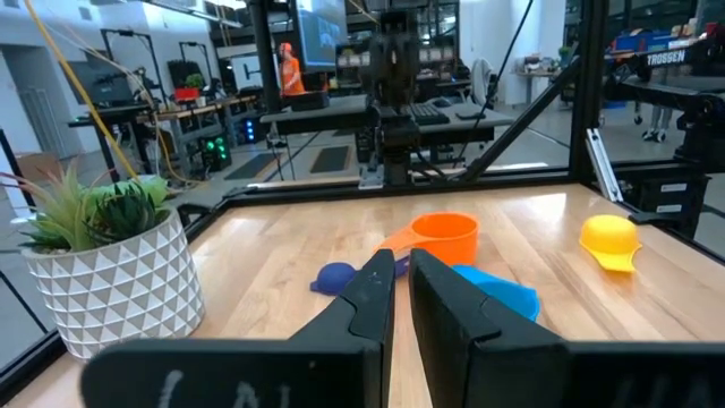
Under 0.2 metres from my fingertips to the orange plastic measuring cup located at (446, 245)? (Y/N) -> N
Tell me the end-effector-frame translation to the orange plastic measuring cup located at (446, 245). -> right: 0.085 metres / down: 0.134 metres / forward: 0.296 metres
